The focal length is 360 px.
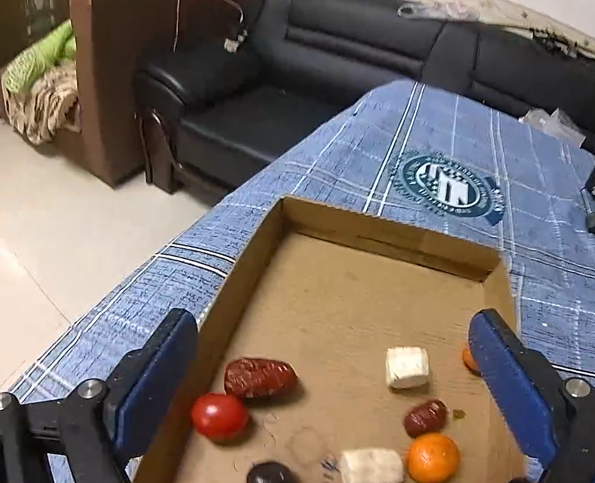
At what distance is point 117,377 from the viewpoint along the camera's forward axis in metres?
0.08

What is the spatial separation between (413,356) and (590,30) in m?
1.61

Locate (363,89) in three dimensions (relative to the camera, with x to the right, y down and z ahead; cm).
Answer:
(24.5, -58.2, 127.1)

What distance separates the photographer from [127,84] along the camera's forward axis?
122.5 centimetres

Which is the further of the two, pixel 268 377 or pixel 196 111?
pixel 196 111

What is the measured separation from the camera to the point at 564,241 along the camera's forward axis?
1.157 feet

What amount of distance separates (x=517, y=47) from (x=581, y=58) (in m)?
0.32

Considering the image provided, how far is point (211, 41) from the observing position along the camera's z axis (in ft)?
4.57

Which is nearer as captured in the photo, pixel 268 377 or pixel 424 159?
pixel 268 377

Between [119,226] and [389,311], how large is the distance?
1.36 m

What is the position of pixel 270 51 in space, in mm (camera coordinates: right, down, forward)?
(-131, -813, 1397)

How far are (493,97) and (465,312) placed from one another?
1.15m

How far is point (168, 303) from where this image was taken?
253 millimetres

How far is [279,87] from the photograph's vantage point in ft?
4.75

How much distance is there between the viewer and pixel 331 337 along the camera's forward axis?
9.93 inches

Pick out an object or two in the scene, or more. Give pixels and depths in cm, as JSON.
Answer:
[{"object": "shallow cardboard box", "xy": [249, 262], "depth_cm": 26.9}, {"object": "black sofa", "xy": [395, 52], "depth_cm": 121.1}, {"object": "dark fruit", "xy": [269, 479], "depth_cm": 16.3}, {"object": "white chunk", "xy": [407, 367], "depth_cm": 21.2}, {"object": "red tomato", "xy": [218, 415], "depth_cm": 18.2}]

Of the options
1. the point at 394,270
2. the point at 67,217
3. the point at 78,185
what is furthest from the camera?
the point at 78,185

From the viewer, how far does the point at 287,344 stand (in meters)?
0.24
